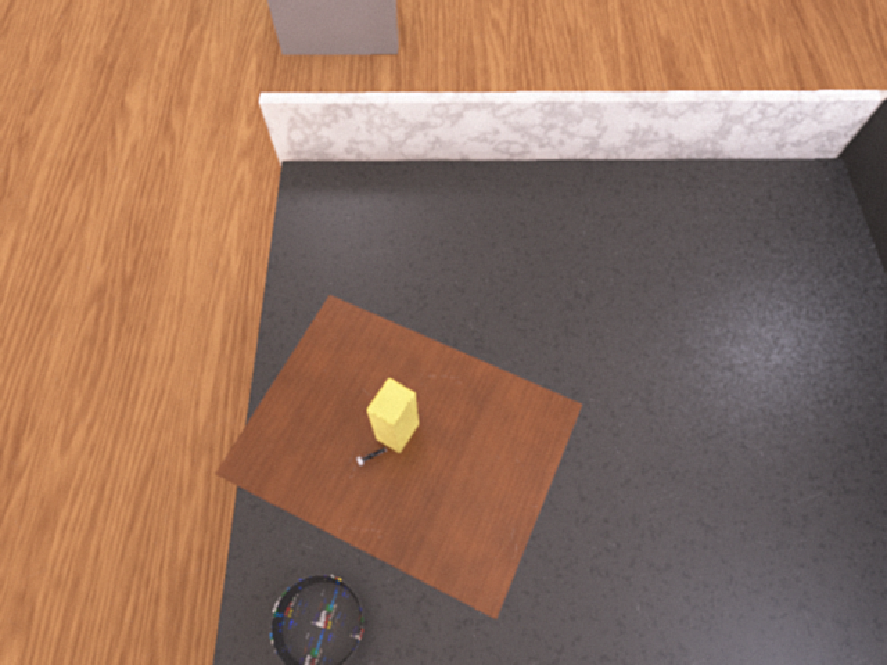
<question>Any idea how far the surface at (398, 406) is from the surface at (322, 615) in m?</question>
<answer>0.278 m</answer>
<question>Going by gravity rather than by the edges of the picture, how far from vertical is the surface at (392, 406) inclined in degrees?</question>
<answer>89°</answer>
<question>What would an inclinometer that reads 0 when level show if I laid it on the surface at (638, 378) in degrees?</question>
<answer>0°</answer>
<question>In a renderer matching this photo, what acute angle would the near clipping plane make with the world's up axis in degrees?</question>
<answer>64°</answer>
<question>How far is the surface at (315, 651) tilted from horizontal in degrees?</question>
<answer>0°</answer>
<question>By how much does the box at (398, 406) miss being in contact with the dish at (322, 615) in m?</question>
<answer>0.177 m</answer>
